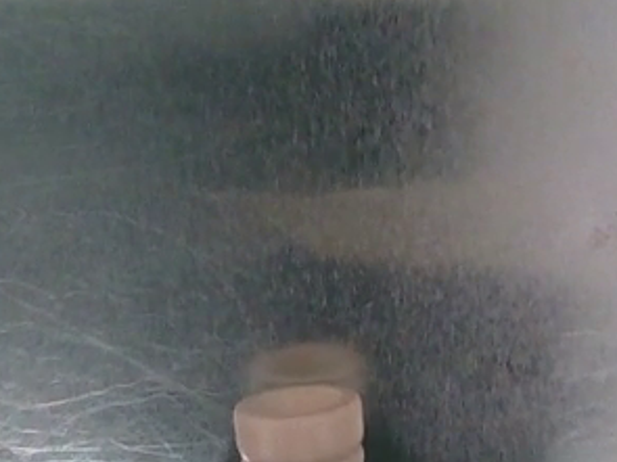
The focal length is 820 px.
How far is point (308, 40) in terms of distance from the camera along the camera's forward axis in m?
0.09

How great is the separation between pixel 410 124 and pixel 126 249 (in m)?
0.03

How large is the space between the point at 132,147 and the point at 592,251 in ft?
0.17

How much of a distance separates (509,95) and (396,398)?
0.117ft

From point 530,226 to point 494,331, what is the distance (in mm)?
12

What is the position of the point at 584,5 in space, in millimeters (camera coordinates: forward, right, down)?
(86, 29, -23)

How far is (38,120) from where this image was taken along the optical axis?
3.58 inches

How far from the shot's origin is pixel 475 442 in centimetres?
9.3

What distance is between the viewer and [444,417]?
0.09 m

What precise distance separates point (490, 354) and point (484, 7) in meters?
0.04

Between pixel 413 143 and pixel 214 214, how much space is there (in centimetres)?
2.3

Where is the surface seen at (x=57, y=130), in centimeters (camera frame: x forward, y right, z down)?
(9.1, -2.8, -1.1)

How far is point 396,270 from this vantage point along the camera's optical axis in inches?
3.59

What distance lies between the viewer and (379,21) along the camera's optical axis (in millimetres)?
88

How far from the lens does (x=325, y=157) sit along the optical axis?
9.0cm

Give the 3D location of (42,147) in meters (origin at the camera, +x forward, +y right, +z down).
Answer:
(0.091, -0.030, -0.009)

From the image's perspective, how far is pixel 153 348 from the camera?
0.307 ft

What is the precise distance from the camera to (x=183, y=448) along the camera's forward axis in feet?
0.31
